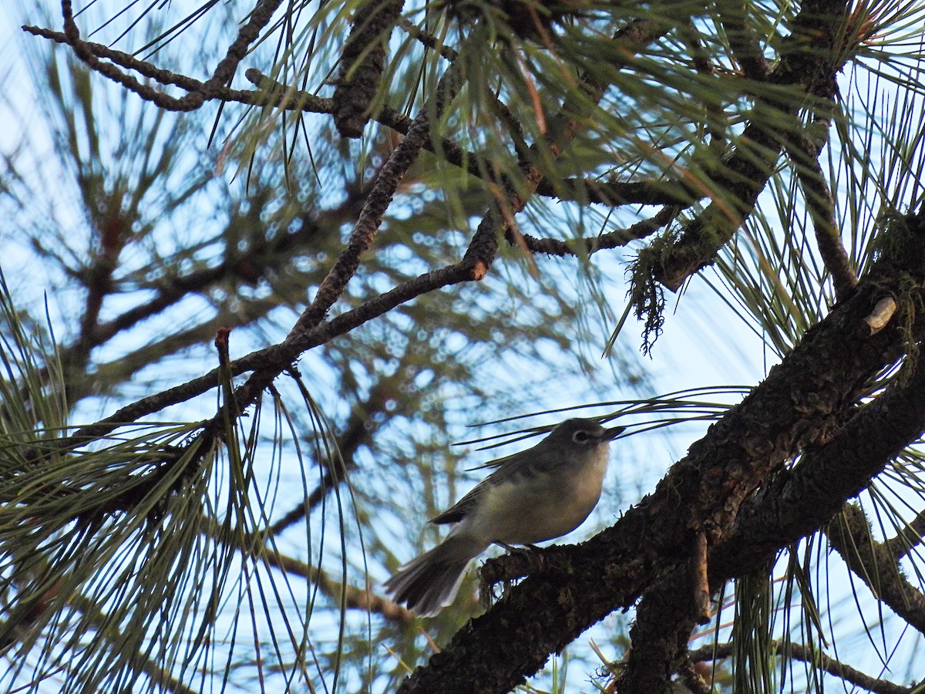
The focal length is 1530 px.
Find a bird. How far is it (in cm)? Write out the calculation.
Location: (512, 510)
Edges: (395, 601), (624, 427)
Size in the image = sqrt((624 - 395)^2 + (601 - 427)^2) = 288 px
Real size: about 12.7 cm
Distance = focal length * real size / size in the image = 1530 * 12.7 / 288 = 67.5 cm
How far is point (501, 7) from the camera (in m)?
0.41
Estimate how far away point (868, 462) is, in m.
0.48
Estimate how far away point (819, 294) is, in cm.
53.7
